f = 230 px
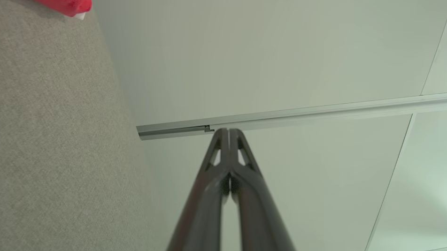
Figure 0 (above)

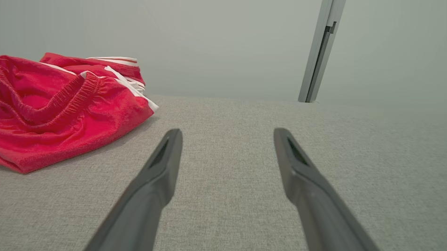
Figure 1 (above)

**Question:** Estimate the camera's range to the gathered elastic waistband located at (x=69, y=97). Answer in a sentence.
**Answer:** Relative to the camera, the gathered elastic waistband located at (x=69, y=97) sits at a depth of 28.8 cm.

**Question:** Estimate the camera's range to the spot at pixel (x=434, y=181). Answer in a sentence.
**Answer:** In camera coordinates, the spot at pixel (x=434, y=181) has a depth of 27.2 cm.

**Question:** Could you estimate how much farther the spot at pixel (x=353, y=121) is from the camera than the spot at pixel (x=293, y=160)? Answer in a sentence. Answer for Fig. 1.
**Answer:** Taking the spot at pixel (x=293, y=160) as the reference, the spot at pixel (x=353, y=121) is farther away by 31.3 cm.

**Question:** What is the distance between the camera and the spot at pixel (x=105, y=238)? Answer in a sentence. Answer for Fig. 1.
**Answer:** The depth at the spot at pixel (x=105, y=238) is 6.2 cm.

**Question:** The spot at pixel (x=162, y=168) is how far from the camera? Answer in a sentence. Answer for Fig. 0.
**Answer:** The estimated depth of the spot at pixel (x=162, y=168) from the camera is 85.3 cm.

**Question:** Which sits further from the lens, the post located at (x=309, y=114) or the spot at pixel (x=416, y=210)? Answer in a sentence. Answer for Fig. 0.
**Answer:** When the spot at pixel (x=416, y=210) and the post located at (x=309, y=114) are compared by camera distance, the farther is the spot at pixel (x=416, y=210).

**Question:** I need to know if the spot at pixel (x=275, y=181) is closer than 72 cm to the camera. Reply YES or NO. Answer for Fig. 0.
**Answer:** NO

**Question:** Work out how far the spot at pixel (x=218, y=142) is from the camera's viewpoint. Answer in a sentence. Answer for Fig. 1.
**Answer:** Judging by eye, the spot at pixel (x=218, y=142) is 31.5 cm from the camera.

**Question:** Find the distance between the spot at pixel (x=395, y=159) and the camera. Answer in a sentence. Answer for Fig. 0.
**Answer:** The image puts the spot at pixel (x=395, y=159) at a depth of 87.2 cm.

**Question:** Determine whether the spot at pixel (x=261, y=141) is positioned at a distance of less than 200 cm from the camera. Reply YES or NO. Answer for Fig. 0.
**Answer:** YES

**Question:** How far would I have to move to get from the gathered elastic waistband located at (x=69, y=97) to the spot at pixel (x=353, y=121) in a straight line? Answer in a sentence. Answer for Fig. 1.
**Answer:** distance from the gathered elastic waistband located at (x=69, y=97) to the spot at pixel (x=353, y=121) is roughly 42.9 cm

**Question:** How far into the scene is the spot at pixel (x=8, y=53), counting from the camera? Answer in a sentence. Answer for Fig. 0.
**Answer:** Looking through the camera, the spot at pixel (x=8, y=53) is about 17.0 cm away.

